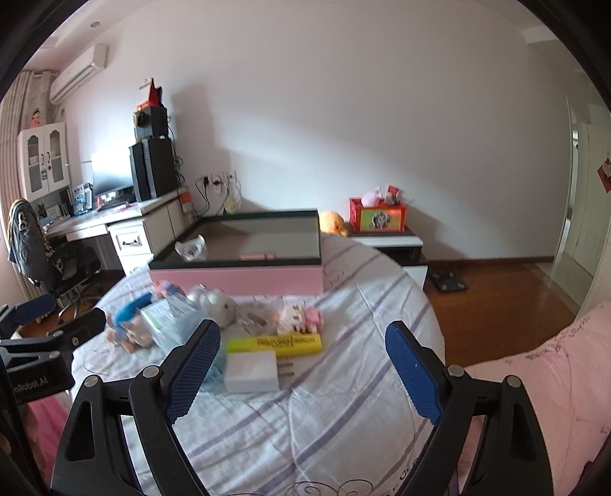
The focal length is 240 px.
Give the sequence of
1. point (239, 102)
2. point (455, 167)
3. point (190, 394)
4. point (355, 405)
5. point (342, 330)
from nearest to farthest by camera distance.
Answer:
point (190, 394)
point (355, 405)
point (342, 330)
point (239, 102)
point (455, 167)

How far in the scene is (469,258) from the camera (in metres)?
1.66

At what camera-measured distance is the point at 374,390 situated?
0.605 feet

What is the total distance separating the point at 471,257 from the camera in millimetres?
1653

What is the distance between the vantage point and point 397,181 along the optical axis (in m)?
1.42

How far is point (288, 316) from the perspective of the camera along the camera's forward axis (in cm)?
25.6

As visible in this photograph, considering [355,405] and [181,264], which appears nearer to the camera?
[355,405]

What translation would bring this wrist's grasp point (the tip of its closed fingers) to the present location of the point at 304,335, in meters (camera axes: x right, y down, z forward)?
(0.003, 0.043, 0.115)

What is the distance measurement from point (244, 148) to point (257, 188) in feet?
0.91

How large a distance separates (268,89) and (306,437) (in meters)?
1.59

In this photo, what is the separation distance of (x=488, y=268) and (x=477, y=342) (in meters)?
1.04

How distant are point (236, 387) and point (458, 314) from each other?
1.49m

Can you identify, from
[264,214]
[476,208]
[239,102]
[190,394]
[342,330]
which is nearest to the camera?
[190,394]

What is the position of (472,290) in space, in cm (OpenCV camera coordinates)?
(127.8, 21.3, 141.2)

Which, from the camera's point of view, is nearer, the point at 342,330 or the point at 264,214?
the point at 342,330

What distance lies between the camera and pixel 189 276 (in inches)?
12.69

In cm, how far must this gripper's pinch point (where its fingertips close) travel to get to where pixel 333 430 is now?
10.6

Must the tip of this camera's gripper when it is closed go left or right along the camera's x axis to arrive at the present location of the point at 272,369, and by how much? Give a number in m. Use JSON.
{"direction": "left", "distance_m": 0.027}

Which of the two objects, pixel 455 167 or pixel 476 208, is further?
pixel 476 208

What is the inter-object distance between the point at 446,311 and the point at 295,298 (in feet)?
4.38

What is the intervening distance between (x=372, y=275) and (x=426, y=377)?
0.30 meters

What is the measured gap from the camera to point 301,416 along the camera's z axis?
16.8 cm

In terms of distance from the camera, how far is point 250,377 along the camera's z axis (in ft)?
0.62

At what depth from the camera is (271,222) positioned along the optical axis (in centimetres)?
52.4

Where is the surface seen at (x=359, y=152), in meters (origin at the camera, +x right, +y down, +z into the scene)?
(0.370, -0.686, 1.344)

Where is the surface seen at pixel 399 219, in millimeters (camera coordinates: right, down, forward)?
(591, -252, 1315)

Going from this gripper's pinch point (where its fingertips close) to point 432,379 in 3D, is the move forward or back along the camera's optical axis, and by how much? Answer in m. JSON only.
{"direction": "back", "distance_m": 0.065}
